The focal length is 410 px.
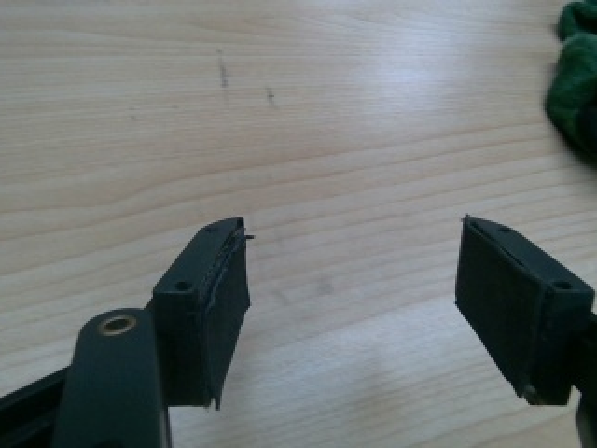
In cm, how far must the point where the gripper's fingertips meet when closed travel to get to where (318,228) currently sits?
4.7

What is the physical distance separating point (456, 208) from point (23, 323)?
165 millimetres

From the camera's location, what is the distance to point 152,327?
0.065m

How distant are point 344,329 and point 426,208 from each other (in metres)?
0.065

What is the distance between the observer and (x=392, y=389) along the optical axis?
0.130 metres

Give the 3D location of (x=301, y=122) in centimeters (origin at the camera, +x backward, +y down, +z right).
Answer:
(-19.0, -4.8, 0.1)

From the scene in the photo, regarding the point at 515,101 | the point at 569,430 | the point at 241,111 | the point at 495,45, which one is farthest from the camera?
the point at 495,45

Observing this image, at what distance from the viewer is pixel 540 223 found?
0.171 metres

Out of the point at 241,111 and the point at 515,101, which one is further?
the point at 515,101

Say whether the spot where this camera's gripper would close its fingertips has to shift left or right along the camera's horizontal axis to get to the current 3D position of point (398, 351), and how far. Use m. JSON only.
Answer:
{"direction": "right", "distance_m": 0.021}

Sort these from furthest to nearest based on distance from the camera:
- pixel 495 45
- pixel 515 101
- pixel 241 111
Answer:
pixel 495 45
pixel 515 101
pixel 241 111

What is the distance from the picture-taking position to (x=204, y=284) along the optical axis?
0.071 m

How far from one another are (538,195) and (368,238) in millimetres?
86

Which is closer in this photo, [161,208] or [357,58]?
[161,208]

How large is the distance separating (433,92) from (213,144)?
0.119 meters

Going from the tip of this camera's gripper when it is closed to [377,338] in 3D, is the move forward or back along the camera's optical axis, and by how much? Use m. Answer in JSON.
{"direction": "forward", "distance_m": 0.025}

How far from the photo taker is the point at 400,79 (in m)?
0.214

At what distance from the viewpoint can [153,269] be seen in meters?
0.144

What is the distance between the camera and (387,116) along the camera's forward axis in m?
0.197

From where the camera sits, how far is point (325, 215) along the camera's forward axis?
0.536ft

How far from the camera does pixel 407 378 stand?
13.2 cm

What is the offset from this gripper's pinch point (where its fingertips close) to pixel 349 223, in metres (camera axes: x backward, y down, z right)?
(-0.049, -0.008, 0.007)

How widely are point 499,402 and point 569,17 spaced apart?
248mm

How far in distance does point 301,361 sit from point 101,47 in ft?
0.593

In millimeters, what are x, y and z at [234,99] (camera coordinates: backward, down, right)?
(-193, -59, -30)

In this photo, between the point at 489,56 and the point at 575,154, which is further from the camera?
the point at 489,56

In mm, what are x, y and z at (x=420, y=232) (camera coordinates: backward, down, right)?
(-163, 3, 50)
